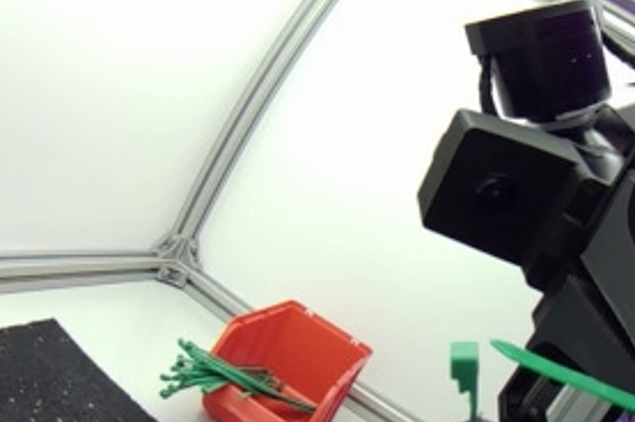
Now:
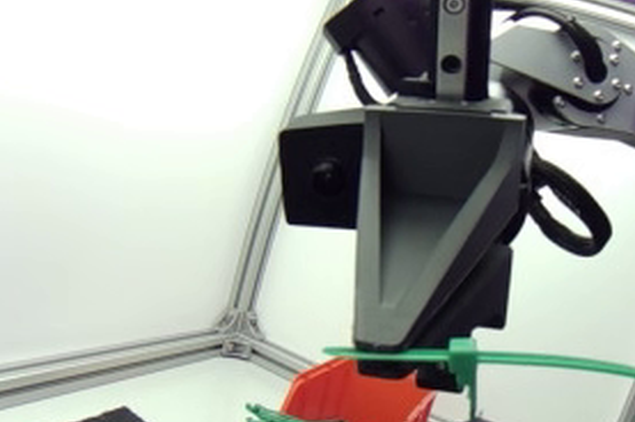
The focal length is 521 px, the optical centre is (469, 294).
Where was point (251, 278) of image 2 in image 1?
[200, 207]
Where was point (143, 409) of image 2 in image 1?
[71, 324]
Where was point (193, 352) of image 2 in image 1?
[128, 271]
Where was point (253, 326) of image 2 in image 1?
[192, 255]
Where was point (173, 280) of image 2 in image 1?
[123, 194]
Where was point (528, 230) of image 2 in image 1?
hidden
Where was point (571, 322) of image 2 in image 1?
[512, 316]
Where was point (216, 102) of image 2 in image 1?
[209, 19]
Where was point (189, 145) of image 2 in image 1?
[171, 58]
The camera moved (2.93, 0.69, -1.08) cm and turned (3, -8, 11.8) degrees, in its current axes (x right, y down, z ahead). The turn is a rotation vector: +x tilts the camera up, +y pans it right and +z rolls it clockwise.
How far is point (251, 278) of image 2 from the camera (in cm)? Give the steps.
Match in image 1: (200, 207)
Lens distortion: too large to triangulate
Depth ~ 89.4 cm
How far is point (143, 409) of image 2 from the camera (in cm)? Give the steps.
Match in image 1: (71, 324)
Lens distortion: too large to triangulate
Depth ~ 57.8 cm
